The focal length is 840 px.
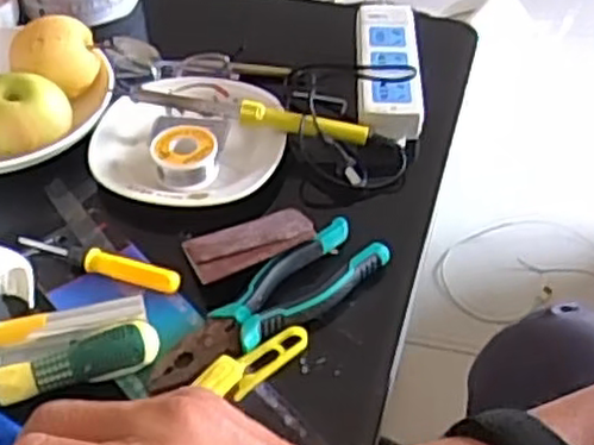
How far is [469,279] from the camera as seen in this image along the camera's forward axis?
1147 mm

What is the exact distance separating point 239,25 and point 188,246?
316 millimetres

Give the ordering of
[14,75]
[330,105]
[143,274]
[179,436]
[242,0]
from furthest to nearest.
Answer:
[242,0] > [330,105] > [14,75] > [143,274] > [179,436]

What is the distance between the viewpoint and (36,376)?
541mm

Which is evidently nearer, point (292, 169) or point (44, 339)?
point (44, 339)

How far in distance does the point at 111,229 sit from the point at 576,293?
706 millimetres

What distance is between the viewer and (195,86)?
747mm

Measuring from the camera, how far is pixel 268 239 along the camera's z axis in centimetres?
61.4

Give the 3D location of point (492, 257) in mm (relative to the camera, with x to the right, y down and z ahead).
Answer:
(274, 49, 1177)

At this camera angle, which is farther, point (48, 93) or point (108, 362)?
point (48, 93)

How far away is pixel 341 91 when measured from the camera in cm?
75.0

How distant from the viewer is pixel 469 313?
1.10m

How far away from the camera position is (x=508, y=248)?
1.18 metres

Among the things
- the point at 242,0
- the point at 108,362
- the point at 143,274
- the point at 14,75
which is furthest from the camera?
the point at 242,0

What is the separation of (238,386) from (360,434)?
85mm

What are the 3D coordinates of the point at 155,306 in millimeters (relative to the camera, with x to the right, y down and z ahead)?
(-100, 60, 593)

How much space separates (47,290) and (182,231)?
0.11 meters

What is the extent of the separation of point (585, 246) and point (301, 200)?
0.62 metres

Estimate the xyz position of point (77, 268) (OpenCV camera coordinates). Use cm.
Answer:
(-16.5, 3.4, 62.9)

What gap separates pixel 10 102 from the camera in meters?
0.66

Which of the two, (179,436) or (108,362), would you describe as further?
(108,362)

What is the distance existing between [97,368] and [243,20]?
1.453 feet

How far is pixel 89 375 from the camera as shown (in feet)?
1.78
